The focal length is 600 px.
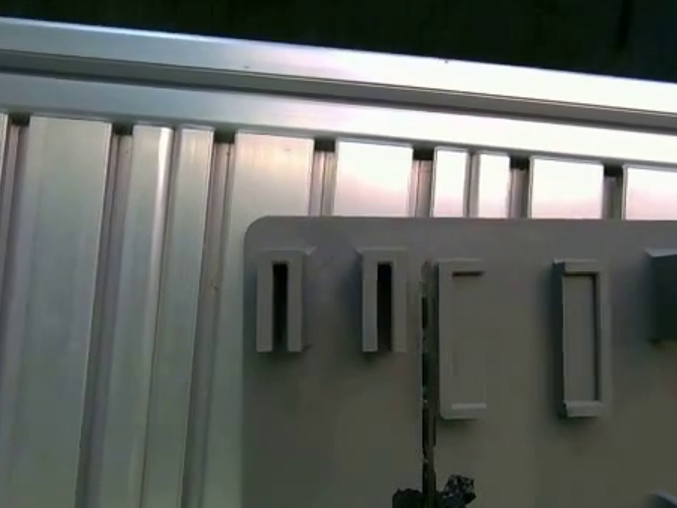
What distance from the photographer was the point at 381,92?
0.781 ft

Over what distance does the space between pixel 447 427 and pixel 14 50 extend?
221mm

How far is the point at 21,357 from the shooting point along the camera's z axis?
0.765 ft

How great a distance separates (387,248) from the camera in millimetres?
227

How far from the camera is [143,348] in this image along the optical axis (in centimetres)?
23.3

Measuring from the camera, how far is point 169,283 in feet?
0.770

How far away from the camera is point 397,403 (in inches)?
8.83

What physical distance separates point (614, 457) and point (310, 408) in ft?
0.394

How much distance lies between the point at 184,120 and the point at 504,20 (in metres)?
0.982

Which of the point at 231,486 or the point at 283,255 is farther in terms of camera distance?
the point at 231,486

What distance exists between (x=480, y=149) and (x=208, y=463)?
0.163 m

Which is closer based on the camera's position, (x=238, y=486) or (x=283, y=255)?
(x=283, y=255)

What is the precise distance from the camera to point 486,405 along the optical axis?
21.3 cm

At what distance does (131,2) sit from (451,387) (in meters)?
1.076

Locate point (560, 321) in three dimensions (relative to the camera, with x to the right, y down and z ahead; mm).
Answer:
(85, 26, 219)

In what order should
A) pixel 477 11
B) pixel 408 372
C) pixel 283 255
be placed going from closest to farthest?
1. pixel 283 255
2. pixel 408 372
3. pixel 477 11

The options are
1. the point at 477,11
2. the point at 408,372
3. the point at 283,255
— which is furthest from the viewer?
the point at 477,11

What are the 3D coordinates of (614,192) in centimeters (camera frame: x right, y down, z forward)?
(11.6, -2.6, 24.0)

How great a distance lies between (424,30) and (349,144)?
3.011ft

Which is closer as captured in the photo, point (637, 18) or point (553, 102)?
point (553, 102)

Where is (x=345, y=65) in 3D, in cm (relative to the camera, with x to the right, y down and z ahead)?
(0.3, -7.5, 23.8)

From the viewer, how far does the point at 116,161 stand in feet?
0.784

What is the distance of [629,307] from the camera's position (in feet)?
0.739
